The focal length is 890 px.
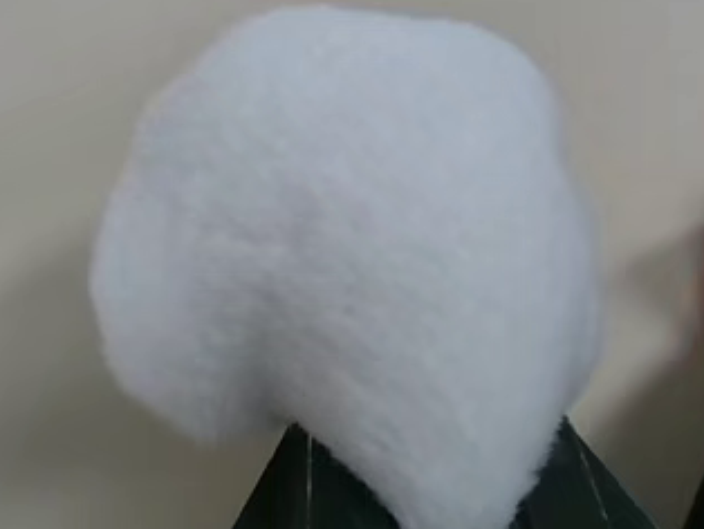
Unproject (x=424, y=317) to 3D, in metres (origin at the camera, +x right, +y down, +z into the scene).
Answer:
(0.005, 0.004, 0.065)

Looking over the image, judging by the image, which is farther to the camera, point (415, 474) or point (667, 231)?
point (667, 231)

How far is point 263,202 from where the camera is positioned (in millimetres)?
70

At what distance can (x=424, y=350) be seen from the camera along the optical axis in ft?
0.214

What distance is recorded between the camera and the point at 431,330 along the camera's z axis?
6.5cm

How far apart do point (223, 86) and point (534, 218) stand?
0.027 meters

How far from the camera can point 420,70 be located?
73mm

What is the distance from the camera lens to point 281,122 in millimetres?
71

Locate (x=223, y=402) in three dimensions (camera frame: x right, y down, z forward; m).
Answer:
(-0.011, 0.012, 0.075)

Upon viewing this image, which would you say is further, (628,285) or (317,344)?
(628,285)

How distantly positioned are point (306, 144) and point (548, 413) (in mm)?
28

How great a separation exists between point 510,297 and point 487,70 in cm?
2.1

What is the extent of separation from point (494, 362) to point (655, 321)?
0.260ft

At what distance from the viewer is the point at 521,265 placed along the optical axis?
0.068 meters

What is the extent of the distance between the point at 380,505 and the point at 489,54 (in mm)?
40

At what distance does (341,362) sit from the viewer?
6.7cm

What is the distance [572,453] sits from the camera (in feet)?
0.233

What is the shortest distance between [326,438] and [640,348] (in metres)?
0.081

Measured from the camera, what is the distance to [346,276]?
0.067m

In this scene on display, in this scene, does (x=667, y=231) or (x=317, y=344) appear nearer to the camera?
(x=317, y=344)

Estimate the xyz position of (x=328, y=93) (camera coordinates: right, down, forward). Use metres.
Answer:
(-0.002, -0.013, 0.071)
